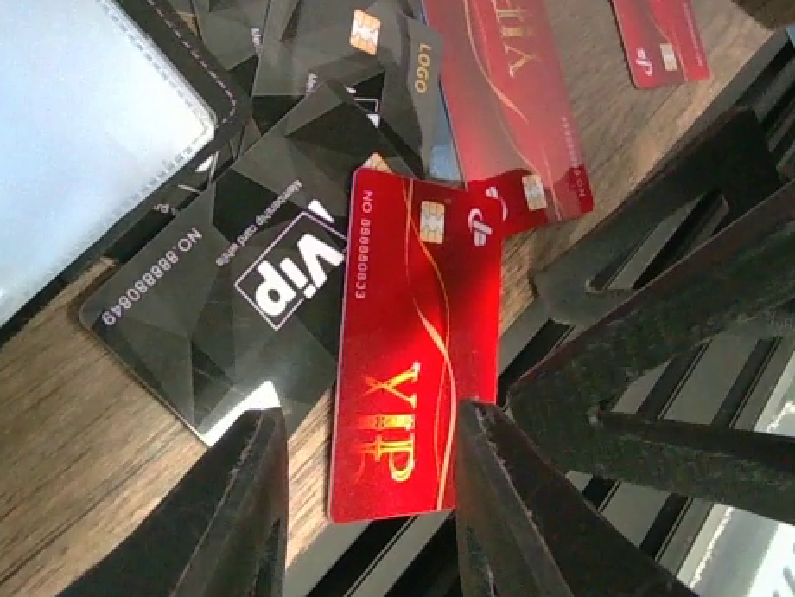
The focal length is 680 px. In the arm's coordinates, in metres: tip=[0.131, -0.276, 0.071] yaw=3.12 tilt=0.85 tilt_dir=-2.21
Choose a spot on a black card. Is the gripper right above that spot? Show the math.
Black card: pixel (220, 314)
Where the gripper would land: (216, 415)
Error right in the picture ≈ 0.000 m
Error up in the picture ≈ 0.022 m
Picture right, in the arm's axes = (cos(yaw), sin(yaw)) = (cos(3.12), sin(3.12)) = (-1.000, 0.022)
Picture up, in the arm's axes = (-sin(yaw), cos(yaw)) = (-0.022, -1.000)
Move = error right × picture right + error up × picture up = 0.000 × (-1.000, 0.022) + 0.022 × (-0.022, -1.000) = (0.000, -0.022) m
New position = tip + move = (0.131, -0.276) + (0.000, -0.022) = (0.131, -0.298) m
Length of the move = √(0.000² + (-0.022)²) = 0.022 m
Lined up (within 0.02 m)? 0.022 ≥ 0.02, so no
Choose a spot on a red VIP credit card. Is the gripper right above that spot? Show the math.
Red VIP credit card: pixel (662, 42)
Where the gripper would land: (216, 415)
Error right in the picture ≈ 0.177 m
Error up in the picture ≈ 0.132 m
Picture right, in the arm's axes = (cos(yaw), sin(yaw)) = (cos(3.12), sin(3.12)) = (-1.000, 0.022)
Picture up, in the arm's axes = (-sin(yaw), cos(yaw)) = (-0.022, -1.000)
Move = error right × picture right + error up × picture up = 0.177 × (-1.000, 0.022) + 0.132 × (-0.022, -1.000) = (-0.180, -0.128) m
New position = tip + move = (0.131, -0.276) + (-0.180, -0.128) = (-0.049, -0.404) m
Length of the move = √((-0.180)² + (-0.128)²) = 0.221 m
Lined up (within 0.02 m)? 0.221 ≥ 0.02, so no
